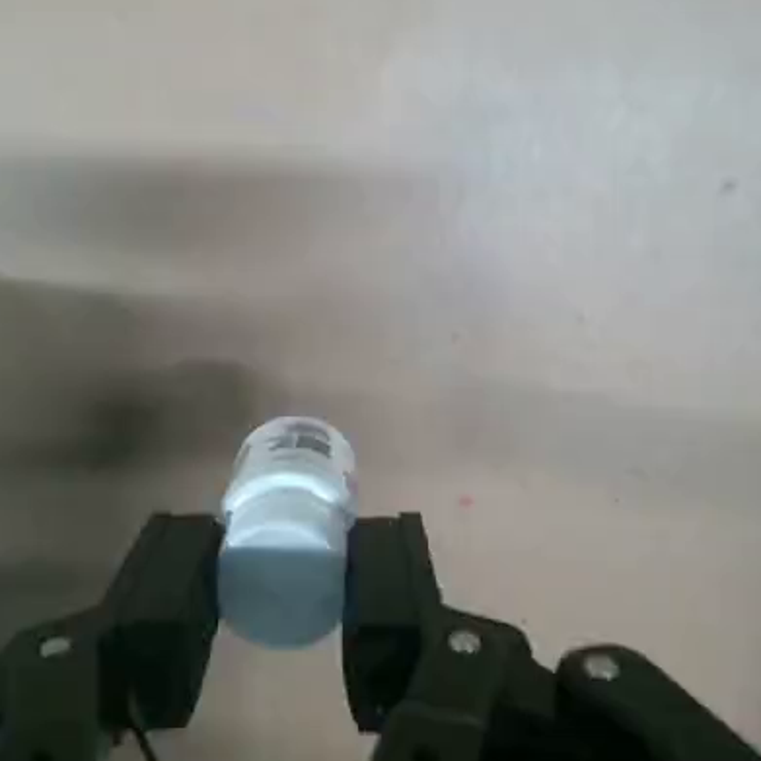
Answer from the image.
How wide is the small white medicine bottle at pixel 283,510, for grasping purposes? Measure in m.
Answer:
0.021 m.
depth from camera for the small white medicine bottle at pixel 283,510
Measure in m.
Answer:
0.133 m.
